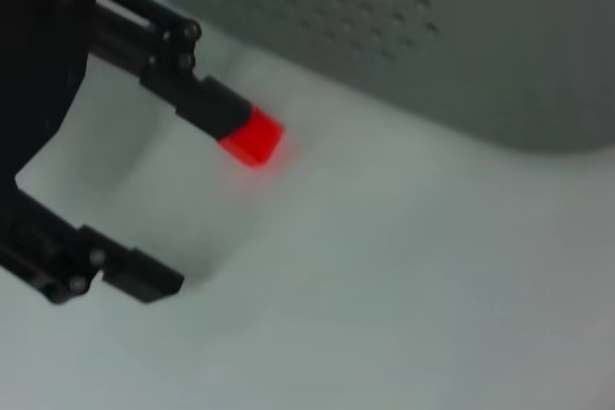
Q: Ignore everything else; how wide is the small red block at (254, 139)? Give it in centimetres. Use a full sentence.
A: A gripper closing on the small red block at (254, 139) needs an opening of about 1.8 centimetres.
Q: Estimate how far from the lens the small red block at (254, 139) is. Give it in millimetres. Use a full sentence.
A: The small red block at (254, 139) lies at roughly 314 millimetres from the camera.
